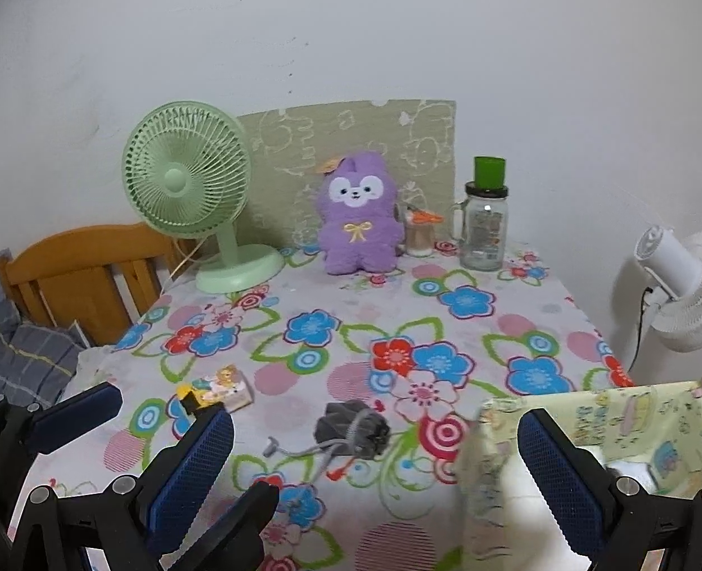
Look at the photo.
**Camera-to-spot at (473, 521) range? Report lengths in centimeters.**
~15.0 cm

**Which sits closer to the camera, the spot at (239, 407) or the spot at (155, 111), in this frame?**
the spot at (239, 407)

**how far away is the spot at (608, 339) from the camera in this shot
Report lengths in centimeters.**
~76.1 cm

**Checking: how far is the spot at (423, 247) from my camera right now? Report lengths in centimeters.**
~62.2 cm

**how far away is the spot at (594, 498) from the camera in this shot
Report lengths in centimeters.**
~5.3 cm

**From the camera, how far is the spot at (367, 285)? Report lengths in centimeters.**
~54.4 cm

